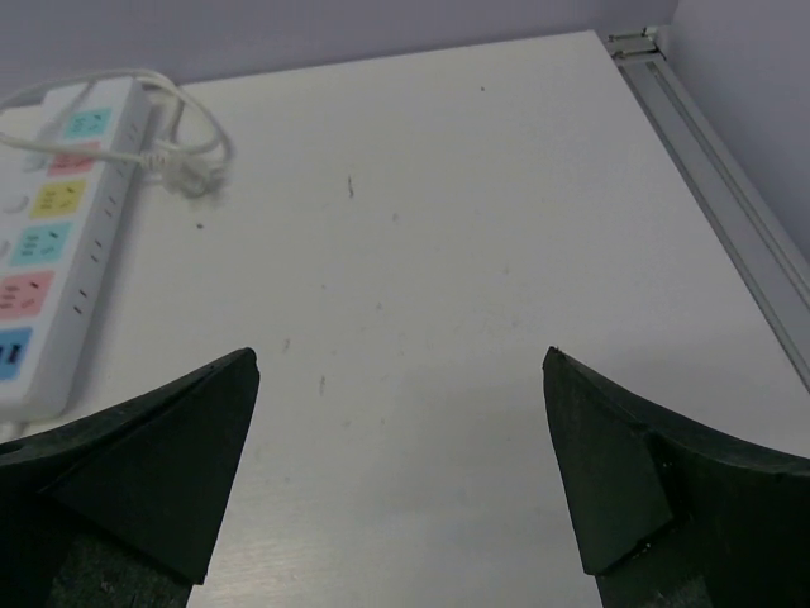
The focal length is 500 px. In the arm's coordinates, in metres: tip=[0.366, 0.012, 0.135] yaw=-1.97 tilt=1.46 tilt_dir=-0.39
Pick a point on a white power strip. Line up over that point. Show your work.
White power strip: at (60, 208)
Where the gripper would land: (428, 476)
Gap right in the picture ≈ -0.256 m
Gap up in the picture ≈ 0.177 m
Picture right, in the arm's axes = (cos(yaw), sin(yaw)) = (cos(-1.97), sin(-1.97)) = (-0.389, -0.921)
Picture up, in the arm's axes = (-sin(yaw), cos(yaw)) = (0.921, -0.389)
Move = gap right × picture right + gap up × picture up = -0.256 × (-0.389, -0.921) + 0.177 × (0.921, -0.389) = (0.263, 0.167) m
Target = tip + move = (0.366, 0.012) + (0.263, 0.167) = (0.629, 0.179) m
Length of the move = √(0.263² + 0.167²) = 0.312 m
Lined up already (within 0.02 m)? 0.312 ≥ 0.02, so no
